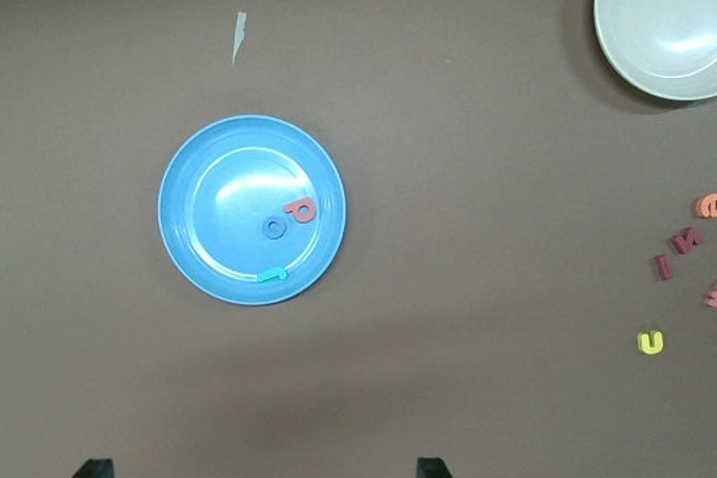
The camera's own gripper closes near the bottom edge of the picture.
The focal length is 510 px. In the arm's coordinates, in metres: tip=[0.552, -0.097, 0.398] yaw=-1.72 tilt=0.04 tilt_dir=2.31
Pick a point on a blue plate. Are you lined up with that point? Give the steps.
Blue plate: pixel (252, 192)
Going straight down, the gripper lands at: (299, 291)
Gap right in the image ≈ -0.049 m
Gap up in the image ≈ 0.106 m
Image right, in the arm's axes = (cos(yaw), sin(yaw)) = (cos(-1.72), sin(-1.72)) = (-0.149, -0.989)
Image up, in the arm's axes = (-sin(yaw), cos(yaw)) = (0.989, -0.149)
Move = gap right * image right + gap up * image up = -0.049 * (-0.149, -0.989) + 0.106 * (0.989, -0.149) = (0.112, 0.033) m
New position = tip + move = (0.552, -0.097) + (0.112, 0.033) = (0.664, -0.064) m
Distance to move = sqrt(0.112^2 + 0.033^2) = 0.117 m
Lined up (within 0.02 m)? 0.117 >= 0.02, so no
